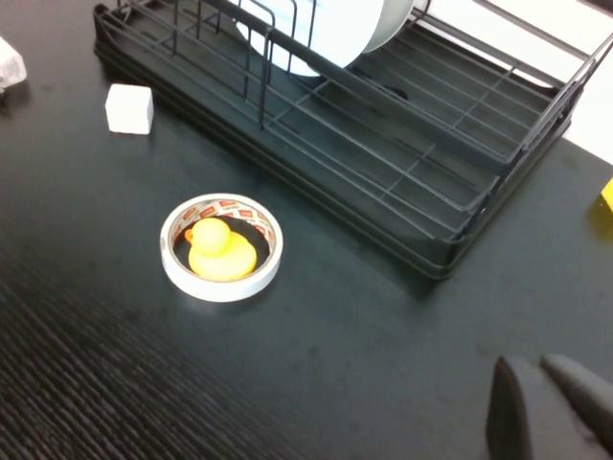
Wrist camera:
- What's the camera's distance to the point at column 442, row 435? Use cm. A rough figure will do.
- 40 cm, roughly.
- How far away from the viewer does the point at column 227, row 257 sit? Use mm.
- Somewhere near 434 mm.
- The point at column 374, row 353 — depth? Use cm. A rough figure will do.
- Looks like 43 cm.
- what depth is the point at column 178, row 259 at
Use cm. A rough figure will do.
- Looks like 45 cm.
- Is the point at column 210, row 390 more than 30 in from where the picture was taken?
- no
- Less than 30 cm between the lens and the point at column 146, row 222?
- no
